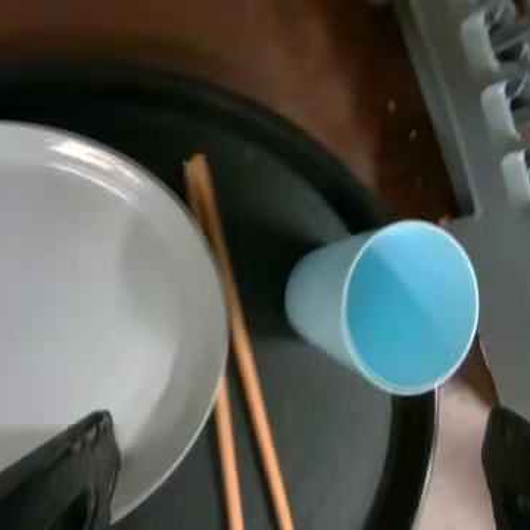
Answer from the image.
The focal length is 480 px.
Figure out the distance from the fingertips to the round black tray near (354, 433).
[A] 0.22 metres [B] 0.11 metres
[A] 0.22 metres
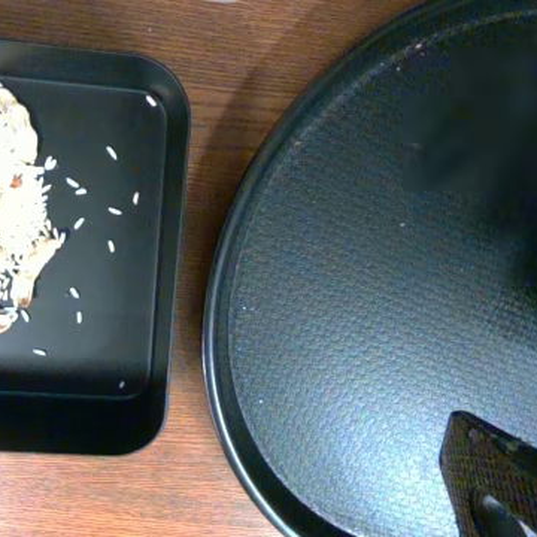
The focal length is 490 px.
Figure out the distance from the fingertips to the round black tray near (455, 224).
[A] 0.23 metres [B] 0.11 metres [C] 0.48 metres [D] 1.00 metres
[A] 0.23 metres
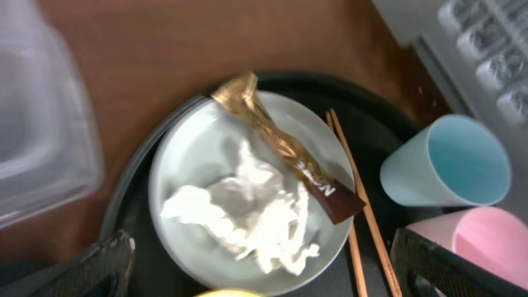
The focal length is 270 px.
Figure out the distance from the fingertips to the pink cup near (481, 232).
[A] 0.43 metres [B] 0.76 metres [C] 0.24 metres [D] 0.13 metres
[C] 0.24 metres
